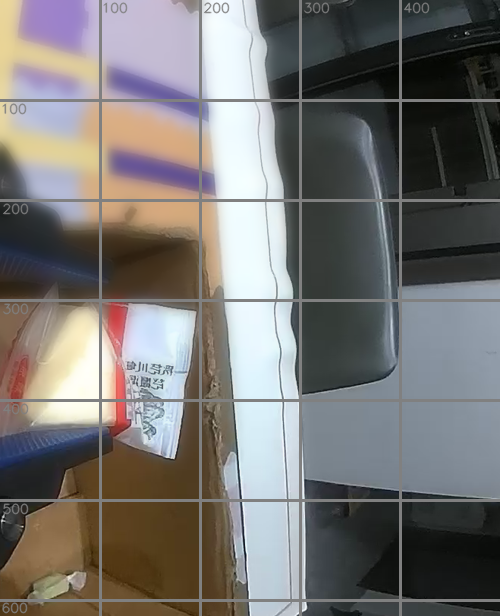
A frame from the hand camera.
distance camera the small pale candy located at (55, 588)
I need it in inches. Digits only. 10.4
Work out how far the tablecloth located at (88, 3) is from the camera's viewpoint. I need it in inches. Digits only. 14.1
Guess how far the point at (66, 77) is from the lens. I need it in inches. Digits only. 13.3
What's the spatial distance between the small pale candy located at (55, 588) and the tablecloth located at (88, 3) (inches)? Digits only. 19.6
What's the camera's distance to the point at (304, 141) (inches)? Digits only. 23.6
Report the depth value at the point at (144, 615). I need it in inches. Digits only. 9.7
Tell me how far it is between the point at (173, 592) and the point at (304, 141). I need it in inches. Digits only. 21.5
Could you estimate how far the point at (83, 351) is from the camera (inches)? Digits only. 4.5
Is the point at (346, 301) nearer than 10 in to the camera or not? No.
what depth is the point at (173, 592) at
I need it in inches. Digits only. 10.0
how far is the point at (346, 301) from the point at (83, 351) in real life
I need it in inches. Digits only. 20.1
